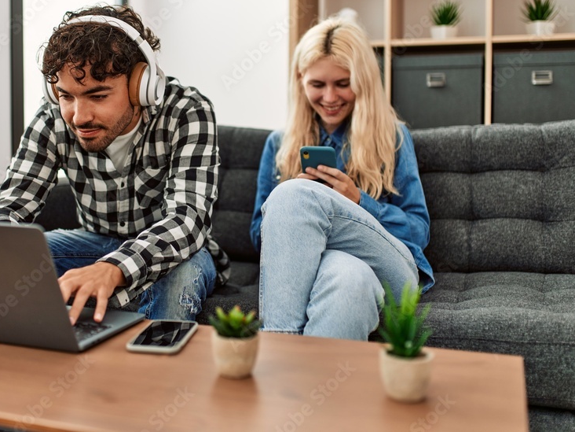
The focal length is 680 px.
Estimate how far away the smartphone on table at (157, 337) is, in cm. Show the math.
Endpoints: (126, 348), (197, 324)
Physical size: about 11.6 cm
Apparent size = sqrt((197 - 126)^2 + (348 - 324)^2) = 75 px
Depth = focal length * physical size / apparent size = 680 * 11.6 / 75 = 105.2 cm
